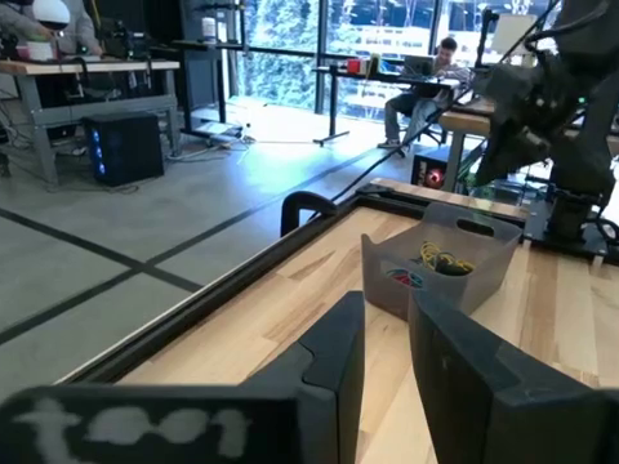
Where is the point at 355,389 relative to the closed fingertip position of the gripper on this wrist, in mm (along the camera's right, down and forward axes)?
(-14, 7, -38)

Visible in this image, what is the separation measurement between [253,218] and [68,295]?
1.163m

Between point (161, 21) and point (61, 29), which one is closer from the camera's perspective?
point (61, 29)

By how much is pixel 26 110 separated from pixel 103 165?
0.563m

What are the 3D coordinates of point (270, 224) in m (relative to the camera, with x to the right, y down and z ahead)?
(-0.245, -0.045, 2.752)

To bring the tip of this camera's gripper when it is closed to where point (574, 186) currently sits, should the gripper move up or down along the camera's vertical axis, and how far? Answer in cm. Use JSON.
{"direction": "up", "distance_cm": 9.0}

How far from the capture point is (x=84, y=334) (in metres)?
1.753

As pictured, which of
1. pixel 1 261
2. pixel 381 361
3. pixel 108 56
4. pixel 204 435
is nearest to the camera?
pixel 204 435

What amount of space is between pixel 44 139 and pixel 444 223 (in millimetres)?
3249

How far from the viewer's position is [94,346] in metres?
1.689

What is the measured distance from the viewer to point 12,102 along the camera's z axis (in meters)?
3.236

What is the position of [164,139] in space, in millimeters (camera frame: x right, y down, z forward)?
(-1294, -831, 3920)

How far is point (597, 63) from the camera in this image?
0.370 metres

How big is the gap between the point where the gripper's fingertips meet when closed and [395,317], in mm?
392

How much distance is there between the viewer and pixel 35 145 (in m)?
3.061

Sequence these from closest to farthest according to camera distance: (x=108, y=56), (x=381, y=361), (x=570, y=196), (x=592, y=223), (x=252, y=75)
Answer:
(x=381, y=361)
(x=570, y=196)
(x=592, y=223)
(x=108, y=56)
(x=252, y=75)

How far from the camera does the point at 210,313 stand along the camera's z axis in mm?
485

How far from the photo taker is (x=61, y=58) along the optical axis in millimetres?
3102

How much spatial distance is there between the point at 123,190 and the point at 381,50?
2.913 metres

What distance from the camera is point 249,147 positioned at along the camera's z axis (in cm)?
441.8

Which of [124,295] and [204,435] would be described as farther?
[124,295]

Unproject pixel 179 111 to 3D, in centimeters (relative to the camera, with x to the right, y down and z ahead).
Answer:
(-132.5, -124.7, 448.1)

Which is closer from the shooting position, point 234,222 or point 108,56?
point 234,222

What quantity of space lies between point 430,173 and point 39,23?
9.319 ft

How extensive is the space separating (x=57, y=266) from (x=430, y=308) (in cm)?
250.2

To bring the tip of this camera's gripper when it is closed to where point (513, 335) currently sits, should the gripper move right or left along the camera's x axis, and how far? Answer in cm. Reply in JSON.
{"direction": "right", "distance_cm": 21.2}

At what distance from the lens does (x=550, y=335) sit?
0.453m
